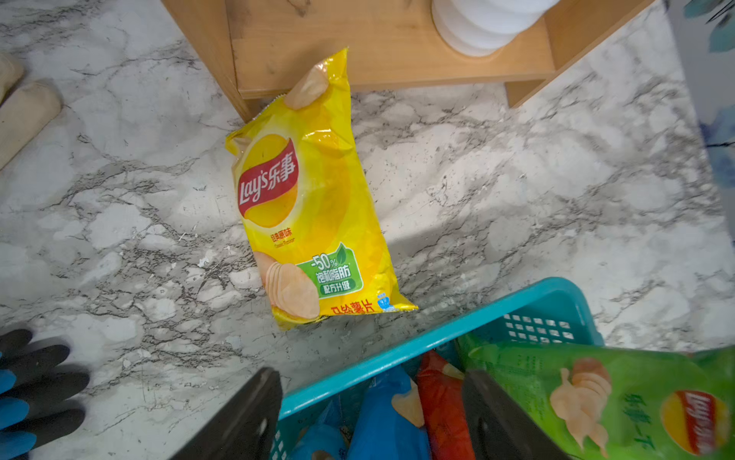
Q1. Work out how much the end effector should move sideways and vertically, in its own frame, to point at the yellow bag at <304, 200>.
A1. left: 51 mm and up: 20 mm

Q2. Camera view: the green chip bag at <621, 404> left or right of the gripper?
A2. right

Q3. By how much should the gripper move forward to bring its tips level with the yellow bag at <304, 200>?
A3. 126 mm

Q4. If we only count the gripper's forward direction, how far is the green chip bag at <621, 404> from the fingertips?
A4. 52 mm

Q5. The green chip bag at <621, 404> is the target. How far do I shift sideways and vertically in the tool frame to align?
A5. right: 183 mm and down: 100 mm

